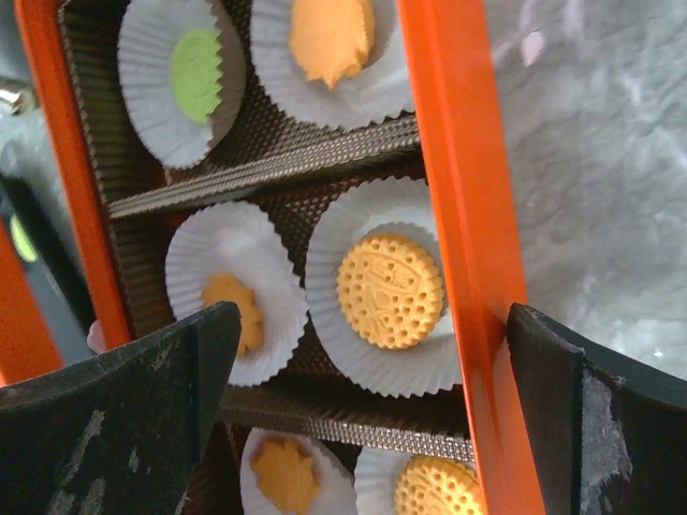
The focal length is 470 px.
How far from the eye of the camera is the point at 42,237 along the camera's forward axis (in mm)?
371

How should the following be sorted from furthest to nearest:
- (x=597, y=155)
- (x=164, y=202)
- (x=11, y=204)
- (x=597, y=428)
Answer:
(x=11, y=204) > (x=164, y=202) > (x=597, y=155) > (x=597, y=428)

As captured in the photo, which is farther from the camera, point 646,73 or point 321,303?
point 321,303

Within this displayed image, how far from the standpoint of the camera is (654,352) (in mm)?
150

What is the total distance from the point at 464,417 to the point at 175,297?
0.162 m

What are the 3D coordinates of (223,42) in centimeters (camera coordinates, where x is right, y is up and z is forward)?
(-5.4, 9.8, 21.8)

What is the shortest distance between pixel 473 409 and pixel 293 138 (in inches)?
5.55

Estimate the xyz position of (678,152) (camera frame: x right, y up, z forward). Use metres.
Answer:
(0.105, 0.033, 0.135)

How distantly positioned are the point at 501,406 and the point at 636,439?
7.0 cm

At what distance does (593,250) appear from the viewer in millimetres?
156

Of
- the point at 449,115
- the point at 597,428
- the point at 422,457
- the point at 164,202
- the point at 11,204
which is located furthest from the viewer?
the point at 11,204

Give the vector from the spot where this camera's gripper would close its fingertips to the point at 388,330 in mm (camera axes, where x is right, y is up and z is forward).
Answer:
(9, -12, 42)

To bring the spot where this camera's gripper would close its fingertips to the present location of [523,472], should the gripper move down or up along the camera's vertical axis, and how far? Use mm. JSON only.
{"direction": "down", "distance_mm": 51}

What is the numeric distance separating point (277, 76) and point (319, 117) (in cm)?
2.8

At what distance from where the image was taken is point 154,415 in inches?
4.02

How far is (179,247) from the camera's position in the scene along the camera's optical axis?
0.802 ft

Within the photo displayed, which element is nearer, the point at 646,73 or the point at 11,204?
the point at 646,73

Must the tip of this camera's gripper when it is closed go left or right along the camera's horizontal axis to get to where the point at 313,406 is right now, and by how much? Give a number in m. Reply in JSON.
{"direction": "left", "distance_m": 0.022}

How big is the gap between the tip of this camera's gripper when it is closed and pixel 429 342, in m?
0.046

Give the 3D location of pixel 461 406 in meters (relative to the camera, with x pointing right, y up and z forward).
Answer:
(0.044, -0.056, 0.170)

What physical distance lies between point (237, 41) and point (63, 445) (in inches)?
7.68

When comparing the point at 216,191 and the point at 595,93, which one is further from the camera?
the point at 216,191

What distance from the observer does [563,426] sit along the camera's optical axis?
3.86 inches

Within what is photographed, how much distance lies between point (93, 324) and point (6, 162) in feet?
0.607

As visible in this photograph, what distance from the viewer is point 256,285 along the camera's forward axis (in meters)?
0.233

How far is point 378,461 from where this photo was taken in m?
0.211

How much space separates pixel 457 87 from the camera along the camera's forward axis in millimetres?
134
